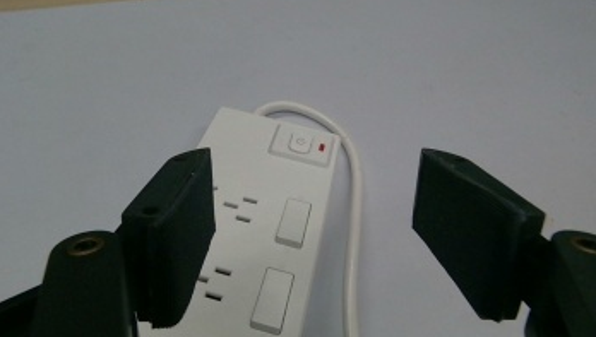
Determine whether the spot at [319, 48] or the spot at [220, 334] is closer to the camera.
The spot at [220, 334].
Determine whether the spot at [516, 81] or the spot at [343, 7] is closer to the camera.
The spot at [516, 81].
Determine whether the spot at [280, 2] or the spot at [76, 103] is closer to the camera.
The spot at [76, 103].
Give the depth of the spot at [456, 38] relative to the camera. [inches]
About 15.8 inches.
